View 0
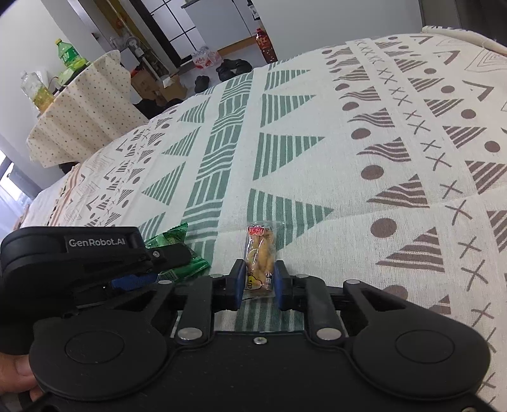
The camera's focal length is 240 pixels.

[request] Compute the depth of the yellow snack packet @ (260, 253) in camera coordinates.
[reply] Looks like 0.139 m.
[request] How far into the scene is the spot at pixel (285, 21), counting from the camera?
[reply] Roughly 1.014 m from the viewpoint.
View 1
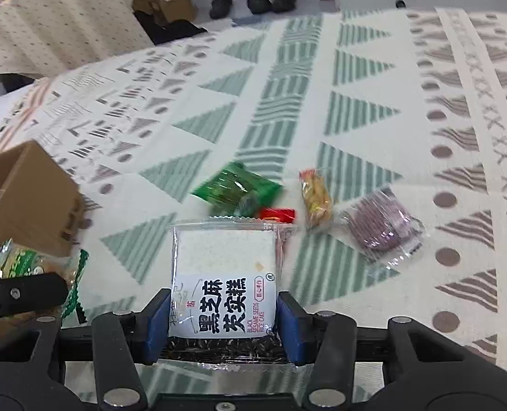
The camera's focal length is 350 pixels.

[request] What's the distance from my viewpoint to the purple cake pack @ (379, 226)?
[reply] Around 0.219 m.
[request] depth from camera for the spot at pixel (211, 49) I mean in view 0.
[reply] Depth: 2.036 m.
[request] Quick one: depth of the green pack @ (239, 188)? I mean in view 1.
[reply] 0.262 m, roughly.
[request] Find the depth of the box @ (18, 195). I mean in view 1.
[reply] Depth: 0.245 m.
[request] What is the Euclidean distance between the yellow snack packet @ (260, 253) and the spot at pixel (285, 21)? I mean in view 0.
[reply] They're about 1.388 m apart.
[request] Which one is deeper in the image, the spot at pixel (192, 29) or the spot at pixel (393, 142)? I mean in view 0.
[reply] The spot at pixel (192, 29).
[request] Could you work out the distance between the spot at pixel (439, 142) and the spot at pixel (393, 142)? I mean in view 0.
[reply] 0.044 m or so.
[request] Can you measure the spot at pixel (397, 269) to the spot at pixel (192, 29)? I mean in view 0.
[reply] Approximately 3.285 m.
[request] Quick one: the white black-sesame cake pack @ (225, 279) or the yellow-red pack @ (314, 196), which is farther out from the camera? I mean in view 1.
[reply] The yellow-red pack is deeper.
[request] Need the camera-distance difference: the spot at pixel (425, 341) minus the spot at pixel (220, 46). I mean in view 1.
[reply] Close to -0.428 m.
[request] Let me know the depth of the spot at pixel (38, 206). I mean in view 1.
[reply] 0.265 m.
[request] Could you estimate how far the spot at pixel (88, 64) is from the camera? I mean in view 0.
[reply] It's about 0.594 m away.
